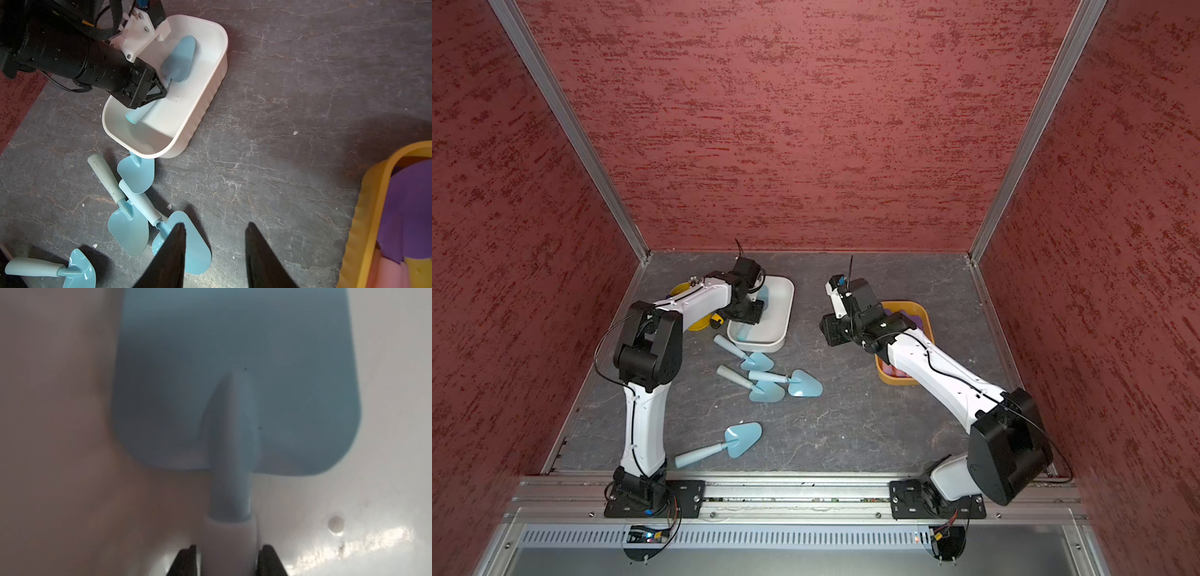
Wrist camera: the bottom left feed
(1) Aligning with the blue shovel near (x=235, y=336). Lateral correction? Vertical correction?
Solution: 0.1 inches right, 2.6 inches up.
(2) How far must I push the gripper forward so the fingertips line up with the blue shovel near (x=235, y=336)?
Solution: Roughly 1.1 inches.
